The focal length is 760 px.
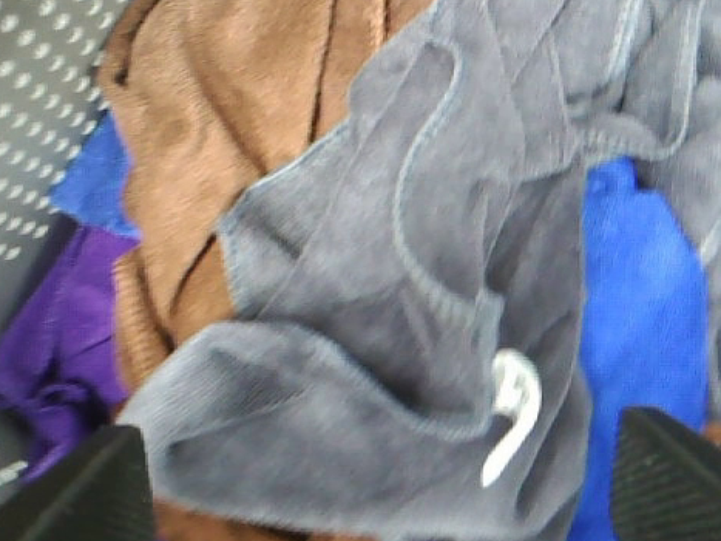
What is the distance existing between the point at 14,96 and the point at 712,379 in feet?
0.783

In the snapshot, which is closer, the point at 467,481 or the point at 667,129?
the point at 467,481

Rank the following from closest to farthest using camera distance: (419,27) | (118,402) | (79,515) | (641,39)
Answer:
(79,515), (419,27), (641,39), (118,402)

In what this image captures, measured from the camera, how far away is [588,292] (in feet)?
0.833

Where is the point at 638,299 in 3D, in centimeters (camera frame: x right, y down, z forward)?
(9.2, 0.9, 25.2)

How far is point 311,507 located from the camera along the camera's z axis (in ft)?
0.778

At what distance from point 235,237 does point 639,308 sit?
134mm

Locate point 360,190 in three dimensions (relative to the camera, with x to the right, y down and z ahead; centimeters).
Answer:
(0.0, -2.5, 23.9)

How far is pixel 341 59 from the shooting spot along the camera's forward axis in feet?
0.831

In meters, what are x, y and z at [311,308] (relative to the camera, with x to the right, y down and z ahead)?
(-0.016, 0.012, 0.250)

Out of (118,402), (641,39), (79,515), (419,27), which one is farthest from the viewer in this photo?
(118,402)

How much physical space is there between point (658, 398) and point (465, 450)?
71mm

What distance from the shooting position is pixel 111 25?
24.8 centimetres

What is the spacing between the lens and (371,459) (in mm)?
240

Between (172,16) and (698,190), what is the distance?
0.602 feet

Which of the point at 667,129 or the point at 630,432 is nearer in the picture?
the point at 630,432

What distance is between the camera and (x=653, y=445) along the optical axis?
0.104 metres

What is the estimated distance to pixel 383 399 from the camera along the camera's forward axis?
0.225 meters

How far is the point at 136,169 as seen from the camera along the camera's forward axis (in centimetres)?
24.2

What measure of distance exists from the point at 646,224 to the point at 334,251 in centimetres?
10.6

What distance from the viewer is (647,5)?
25.9 cm

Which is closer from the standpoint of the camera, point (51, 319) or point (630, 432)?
point (630, 432)

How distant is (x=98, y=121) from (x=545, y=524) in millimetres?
202
